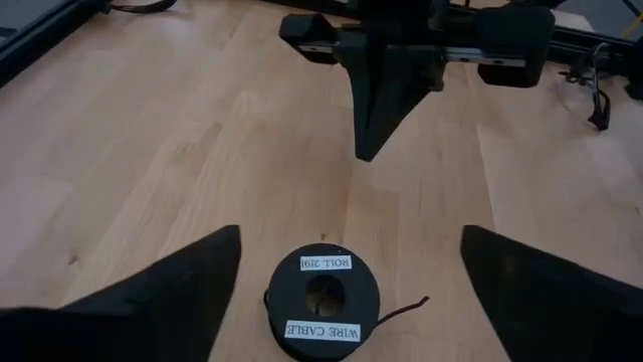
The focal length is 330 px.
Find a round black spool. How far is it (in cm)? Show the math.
Pixel: (356, 310)
Endpoints: (264, 302), (379, 302)
Size in pixels = 379 − 264 = 115 px
Real size ≈ 6.9 cm
Depth = focal length × real size / size in pixels = 330 × 6.9 / 115 = 19.8 cm
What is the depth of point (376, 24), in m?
0.225
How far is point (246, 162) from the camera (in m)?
0.294
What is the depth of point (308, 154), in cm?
30.9
